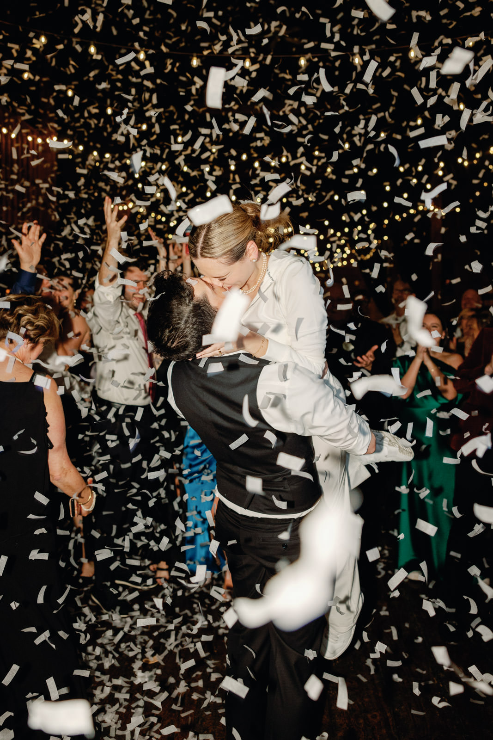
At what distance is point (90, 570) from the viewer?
357 cm

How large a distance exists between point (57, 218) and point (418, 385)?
19.3ft

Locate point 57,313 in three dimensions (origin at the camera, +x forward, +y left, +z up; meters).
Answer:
(3.51, 1.37, 0.41)

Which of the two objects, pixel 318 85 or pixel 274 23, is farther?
pixel 318 85

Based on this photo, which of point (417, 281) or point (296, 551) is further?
point (417, 281)

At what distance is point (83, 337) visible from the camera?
3.70 m

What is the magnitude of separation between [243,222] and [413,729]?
7.84 ft

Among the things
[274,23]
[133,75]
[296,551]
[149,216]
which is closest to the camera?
[296,551]

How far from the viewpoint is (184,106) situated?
14.7 ft

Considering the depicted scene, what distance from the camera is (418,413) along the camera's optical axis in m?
3.35

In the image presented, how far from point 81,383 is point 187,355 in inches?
86.2

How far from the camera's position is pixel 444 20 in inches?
141

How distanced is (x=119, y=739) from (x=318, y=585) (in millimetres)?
1273

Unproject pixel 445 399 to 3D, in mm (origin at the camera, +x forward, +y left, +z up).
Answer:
(3324, -1363, -204)

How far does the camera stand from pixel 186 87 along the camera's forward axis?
5059mm

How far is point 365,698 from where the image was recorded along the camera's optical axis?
7.88ft

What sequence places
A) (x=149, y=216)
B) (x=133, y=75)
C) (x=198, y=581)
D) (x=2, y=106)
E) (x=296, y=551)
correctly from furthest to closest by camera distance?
(x=149, y=216), (x=2, y=106), (x=133, y=75), (x=198, y=581), (x=296, y=551)

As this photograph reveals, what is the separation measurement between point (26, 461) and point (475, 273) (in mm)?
7050

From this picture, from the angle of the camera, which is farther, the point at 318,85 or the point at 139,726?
the point at 318,85

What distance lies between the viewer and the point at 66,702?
80.8 inches

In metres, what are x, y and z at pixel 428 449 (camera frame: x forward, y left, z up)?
(3.37, -1.26, -0.55)

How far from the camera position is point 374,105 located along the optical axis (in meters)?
4.71

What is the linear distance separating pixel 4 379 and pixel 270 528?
1218 mm
